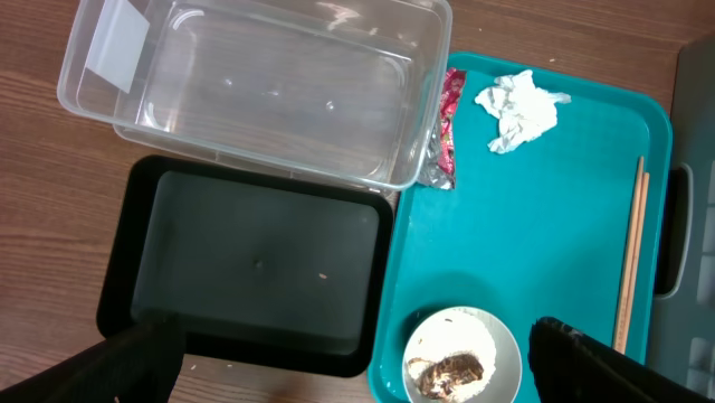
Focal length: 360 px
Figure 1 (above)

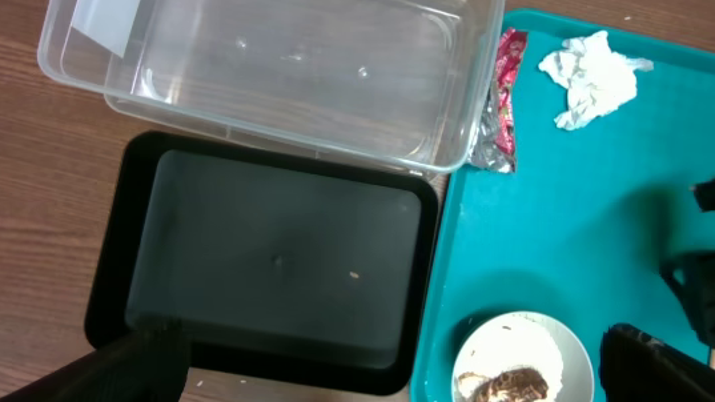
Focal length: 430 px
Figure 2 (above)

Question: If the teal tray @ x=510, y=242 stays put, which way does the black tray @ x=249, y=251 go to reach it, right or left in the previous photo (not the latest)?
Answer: Right

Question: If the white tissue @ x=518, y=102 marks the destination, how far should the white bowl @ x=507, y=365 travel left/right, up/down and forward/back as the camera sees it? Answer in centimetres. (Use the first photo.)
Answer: Right by 2.1 cm, up by 28.2 cm, forward by 2.4 cm

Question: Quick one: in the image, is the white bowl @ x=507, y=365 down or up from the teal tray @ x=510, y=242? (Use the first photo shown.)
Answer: Down

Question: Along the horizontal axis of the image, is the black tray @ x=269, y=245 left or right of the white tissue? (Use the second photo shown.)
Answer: Left

